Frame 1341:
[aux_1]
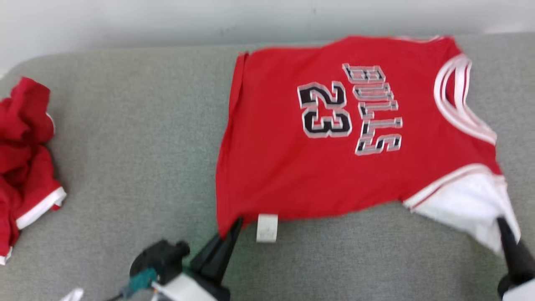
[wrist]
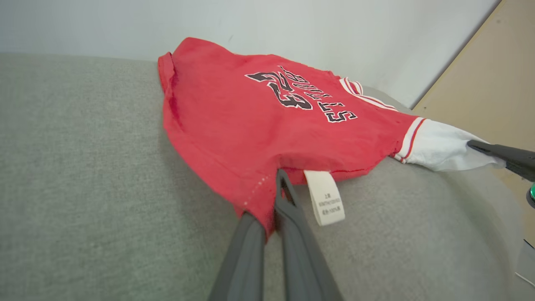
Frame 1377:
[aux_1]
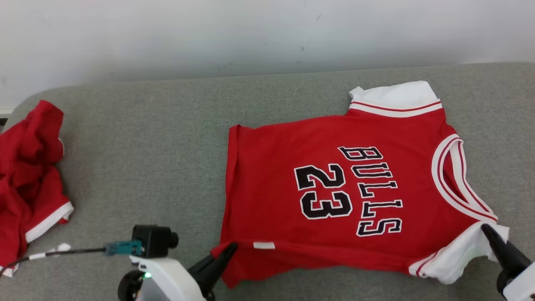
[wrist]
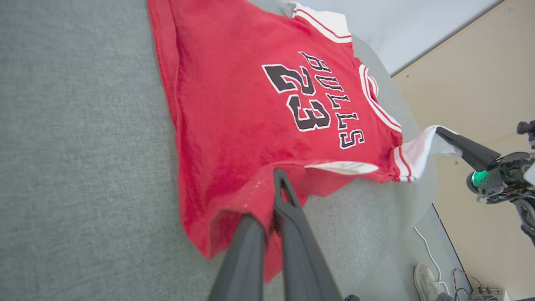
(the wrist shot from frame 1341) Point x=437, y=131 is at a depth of 27.8 cm.
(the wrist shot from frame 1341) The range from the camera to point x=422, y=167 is 28.1 cm.
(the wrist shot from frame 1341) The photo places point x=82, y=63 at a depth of 22.9 cm.
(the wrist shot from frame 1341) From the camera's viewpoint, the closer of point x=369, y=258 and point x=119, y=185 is point x=119, y=185.
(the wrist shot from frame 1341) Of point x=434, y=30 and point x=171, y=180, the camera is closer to point x=171, y=180.
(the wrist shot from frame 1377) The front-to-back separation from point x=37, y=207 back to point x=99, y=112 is 3.4 cm.
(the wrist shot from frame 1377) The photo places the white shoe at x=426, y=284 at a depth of 103.0 cm.
